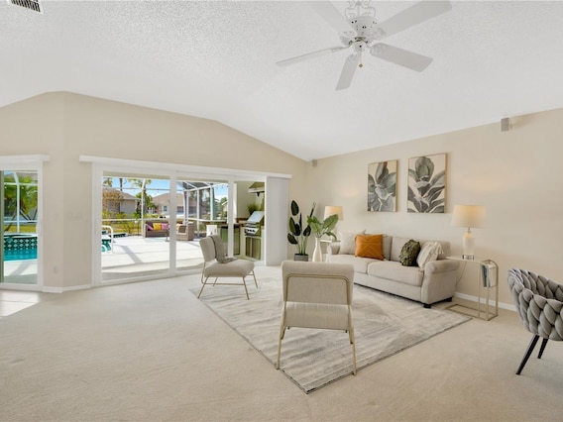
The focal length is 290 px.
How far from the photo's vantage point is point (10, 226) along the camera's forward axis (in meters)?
4.93

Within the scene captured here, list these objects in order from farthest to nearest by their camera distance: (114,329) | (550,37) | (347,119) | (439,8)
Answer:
(347,119)
(114,329)
(550,37)
(439,8)

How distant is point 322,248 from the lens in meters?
7.24

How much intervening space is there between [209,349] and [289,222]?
4.56 metres

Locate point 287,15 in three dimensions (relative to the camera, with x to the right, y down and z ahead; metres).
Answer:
(0.07, -1.98, 2.92)

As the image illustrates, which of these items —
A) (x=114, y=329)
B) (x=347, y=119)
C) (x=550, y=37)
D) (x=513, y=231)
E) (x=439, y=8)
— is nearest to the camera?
(x=439, y=8)

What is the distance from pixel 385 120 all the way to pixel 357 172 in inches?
65.4

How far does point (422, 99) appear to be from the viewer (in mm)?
4053

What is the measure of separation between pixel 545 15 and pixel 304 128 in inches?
148

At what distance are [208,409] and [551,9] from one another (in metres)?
4.19

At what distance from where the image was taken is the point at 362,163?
20.4 ft

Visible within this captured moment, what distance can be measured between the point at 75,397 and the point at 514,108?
223 inches

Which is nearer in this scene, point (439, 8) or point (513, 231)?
point (439, 8)

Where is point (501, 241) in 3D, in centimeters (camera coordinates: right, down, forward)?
(320, 44, 416)

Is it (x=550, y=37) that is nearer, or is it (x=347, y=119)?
(x=550, y=37)

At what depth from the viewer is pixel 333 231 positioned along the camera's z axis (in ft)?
22.8

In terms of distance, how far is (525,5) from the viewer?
2.42 metres

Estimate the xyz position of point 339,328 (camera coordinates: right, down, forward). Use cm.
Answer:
(50, 102, 250)

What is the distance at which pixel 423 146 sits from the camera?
5.09 m

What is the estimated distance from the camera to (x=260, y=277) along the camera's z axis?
5.72 meters

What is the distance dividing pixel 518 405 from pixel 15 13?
5.49 meters

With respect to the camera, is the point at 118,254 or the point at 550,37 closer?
the point at 550,37

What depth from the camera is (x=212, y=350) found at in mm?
2852
